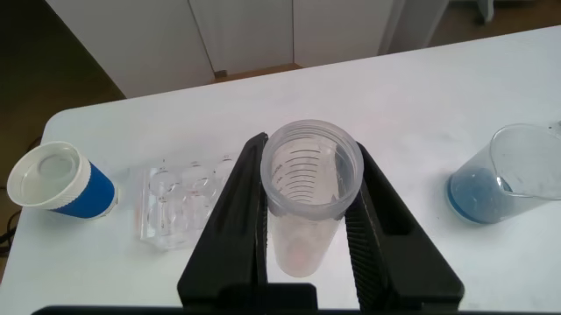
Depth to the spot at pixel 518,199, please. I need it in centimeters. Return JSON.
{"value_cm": 26.2}
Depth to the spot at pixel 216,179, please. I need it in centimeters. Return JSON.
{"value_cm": 31.4}
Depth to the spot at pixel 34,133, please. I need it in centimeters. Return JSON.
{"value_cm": 139.7}
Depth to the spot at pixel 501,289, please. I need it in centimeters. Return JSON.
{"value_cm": 30.3}
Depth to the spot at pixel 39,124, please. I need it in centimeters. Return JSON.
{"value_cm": 141.9}
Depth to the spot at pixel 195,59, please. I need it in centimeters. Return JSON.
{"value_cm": 122.9}
